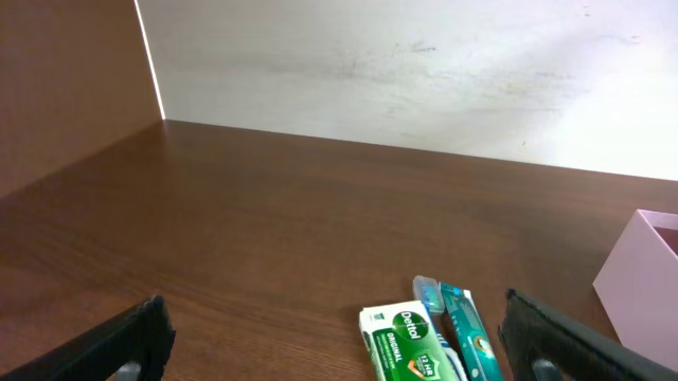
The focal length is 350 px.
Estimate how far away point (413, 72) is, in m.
0.573
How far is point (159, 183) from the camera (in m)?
0.512
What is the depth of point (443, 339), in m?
0.267
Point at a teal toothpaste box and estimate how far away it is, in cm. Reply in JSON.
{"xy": [481, 363], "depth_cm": 24.7}
